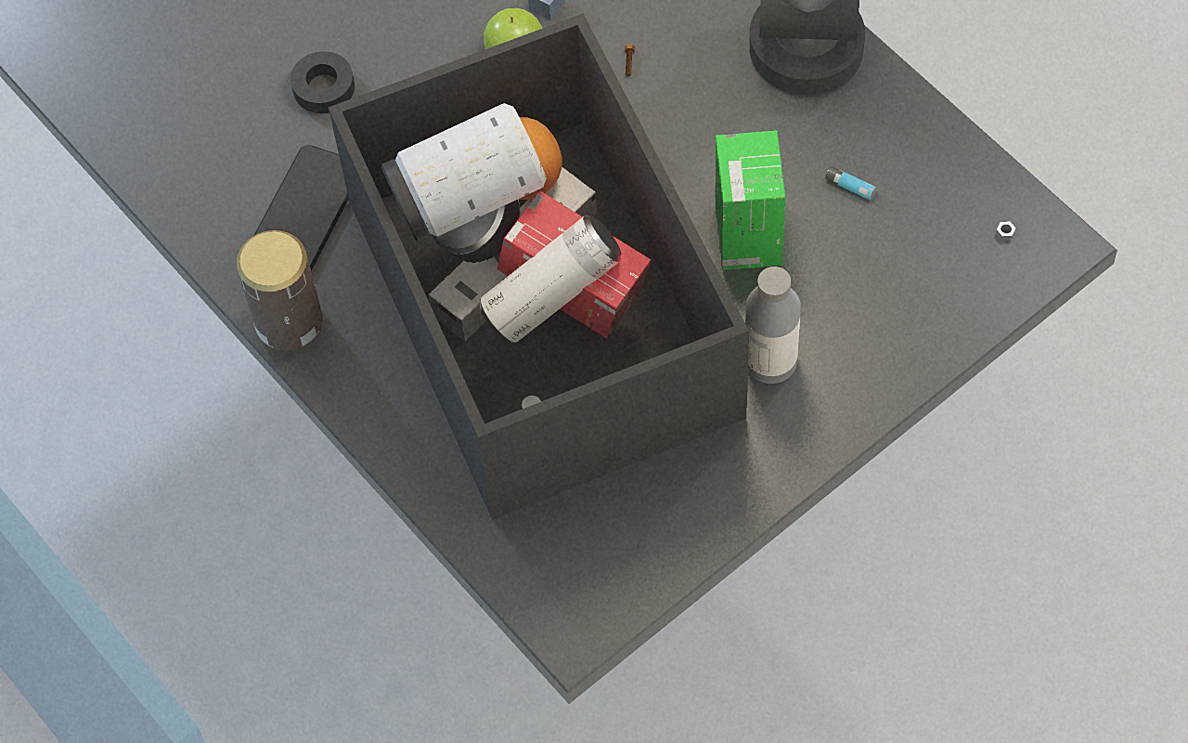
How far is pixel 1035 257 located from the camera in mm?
2573

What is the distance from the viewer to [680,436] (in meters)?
2.477

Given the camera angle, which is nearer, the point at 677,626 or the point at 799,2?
the point at 799,2

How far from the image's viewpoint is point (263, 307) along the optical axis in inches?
97.70

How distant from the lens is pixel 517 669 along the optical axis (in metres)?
3.193

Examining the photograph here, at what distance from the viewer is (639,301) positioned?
2563 mm

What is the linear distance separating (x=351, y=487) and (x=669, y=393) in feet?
3.300

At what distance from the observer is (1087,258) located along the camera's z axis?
257.0cm

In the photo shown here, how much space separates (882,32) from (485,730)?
113.1 cm

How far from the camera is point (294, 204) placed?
2624mm

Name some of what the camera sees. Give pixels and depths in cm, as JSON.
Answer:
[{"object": "bottle", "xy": [772, 327], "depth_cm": 242.4}, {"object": "box", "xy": [749, 200], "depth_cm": 246.9}]

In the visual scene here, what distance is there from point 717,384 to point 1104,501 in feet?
3.308

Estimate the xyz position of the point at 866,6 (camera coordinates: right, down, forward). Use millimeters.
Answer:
(375, -502, 3637)

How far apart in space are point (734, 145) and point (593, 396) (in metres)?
0.316

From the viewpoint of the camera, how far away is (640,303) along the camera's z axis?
2.562 m

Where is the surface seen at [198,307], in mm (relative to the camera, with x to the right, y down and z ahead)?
(-516, -83, 3449)

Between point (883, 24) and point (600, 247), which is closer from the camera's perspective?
point (600, 247)
